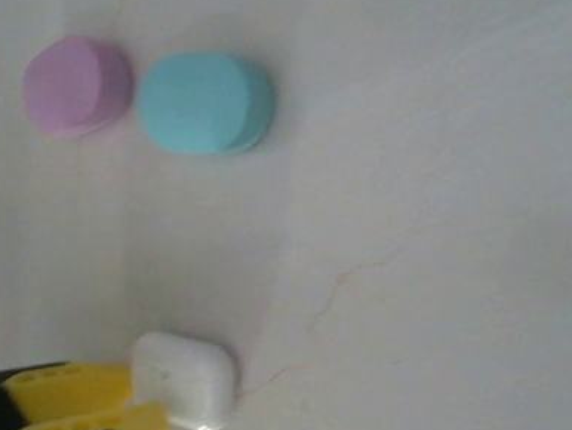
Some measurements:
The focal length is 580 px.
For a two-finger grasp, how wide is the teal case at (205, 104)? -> Close to 4.0 cm.
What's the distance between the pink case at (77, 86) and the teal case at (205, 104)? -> 7.7 cm
